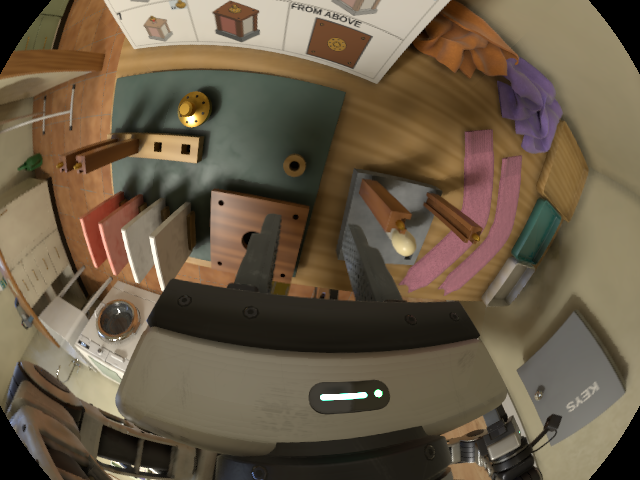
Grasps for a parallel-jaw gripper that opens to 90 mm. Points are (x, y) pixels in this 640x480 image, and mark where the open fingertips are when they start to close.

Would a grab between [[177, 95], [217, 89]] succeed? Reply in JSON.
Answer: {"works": false, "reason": "slips"}

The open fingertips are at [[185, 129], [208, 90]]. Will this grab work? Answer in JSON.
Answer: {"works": true}

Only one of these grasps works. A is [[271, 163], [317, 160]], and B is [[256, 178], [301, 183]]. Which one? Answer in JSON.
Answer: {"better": "A", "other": "misses"}

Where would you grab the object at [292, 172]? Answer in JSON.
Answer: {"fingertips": [[277, 160], [311, 166]]}

